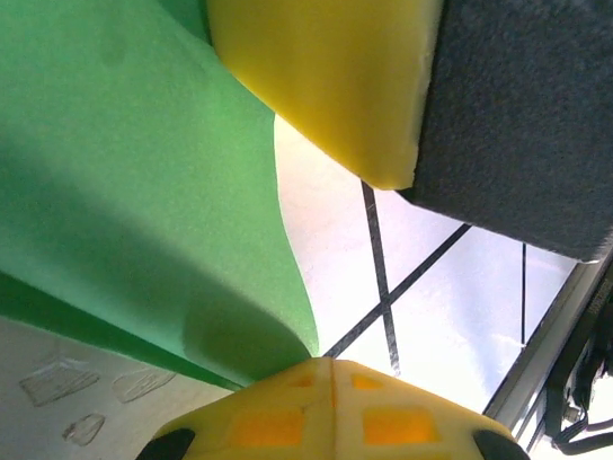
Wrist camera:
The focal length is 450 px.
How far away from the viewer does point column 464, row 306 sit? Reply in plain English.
Roughly 16.2 centimetres from the viewpoint.

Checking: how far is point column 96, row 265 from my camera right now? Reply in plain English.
Around 6.5 centimetres.

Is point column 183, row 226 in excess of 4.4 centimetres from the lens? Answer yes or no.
yes

